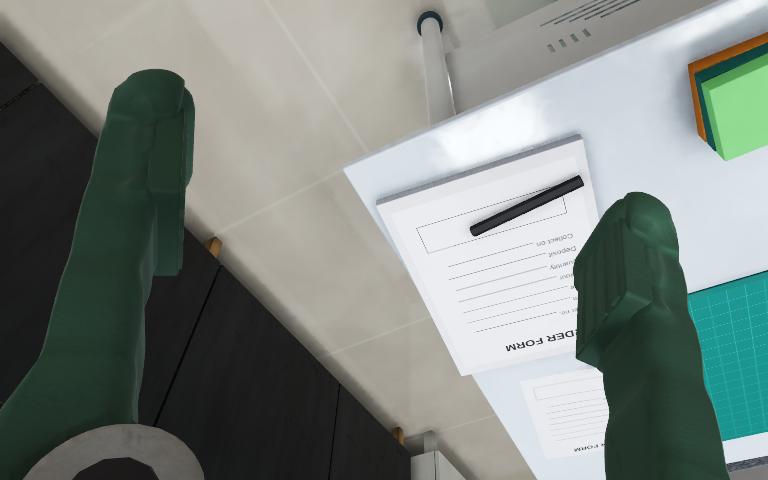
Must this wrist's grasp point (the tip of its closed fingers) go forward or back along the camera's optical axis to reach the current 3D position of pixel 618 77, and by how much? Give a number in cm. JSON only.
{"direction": "forward", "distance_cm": 33.9}

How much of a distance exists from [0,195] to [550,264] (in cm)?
98.1

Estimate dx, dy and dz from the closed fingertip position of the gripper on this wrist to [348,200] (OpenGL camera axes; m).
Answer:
(-0.102, 0.094, -1.331)

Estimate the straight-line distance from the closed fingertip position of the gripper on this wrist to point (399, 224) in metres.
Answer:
0.430

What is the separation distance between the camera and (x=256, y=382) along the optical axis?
141.8 cm

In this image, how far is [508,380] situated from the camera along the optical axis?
2.426ft

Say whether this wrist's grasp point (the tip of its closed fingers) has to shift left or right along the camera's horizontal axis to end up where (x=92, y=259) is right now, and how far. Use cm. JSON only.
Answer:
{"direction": "left", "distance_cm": 4.8}

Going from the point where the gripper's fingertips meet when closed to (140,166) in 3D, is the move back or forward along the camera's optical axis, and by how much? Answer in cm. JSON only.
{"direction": "back", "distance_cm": 3.9}

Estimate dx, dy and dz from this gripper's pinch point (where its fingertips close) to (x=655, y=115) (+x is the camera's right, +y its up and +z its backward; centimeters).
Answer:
(24.6, 10.1, -36.0)

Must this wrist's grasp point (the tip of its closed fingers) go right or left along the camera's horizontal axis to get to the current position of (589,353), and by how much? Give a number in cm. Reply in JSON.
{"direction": "right", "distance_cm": 4.0}

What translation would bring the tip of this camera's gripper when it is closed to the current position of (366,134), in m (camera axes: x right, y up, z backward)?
(-0.048, 0.250, -1.207)

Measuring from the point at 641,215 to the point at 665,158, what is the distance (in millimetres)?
458

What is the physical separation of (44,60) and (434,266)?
45.64 inches

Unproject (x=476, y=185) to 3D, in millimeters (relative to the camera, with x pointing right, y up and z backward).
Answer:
(92, 54, -533)

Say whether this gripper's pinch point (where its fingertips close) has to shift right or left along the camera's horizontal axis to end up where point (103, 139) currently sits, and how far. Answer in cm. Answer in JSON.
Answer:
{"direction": "left", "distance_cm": 5.7}

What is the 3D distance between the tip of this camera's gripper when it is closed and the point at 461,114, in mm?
391

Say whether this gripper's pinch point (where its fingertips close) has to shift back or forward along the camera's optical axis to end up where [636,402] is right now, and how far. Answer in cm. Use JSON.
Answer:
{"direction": "back", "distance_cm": 4.4}

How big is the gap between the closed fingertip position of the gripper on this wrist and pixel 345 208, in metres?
1.354

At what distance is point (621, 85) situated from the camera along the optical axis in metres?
0.478

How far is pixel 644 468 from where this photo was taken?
0.080 metres
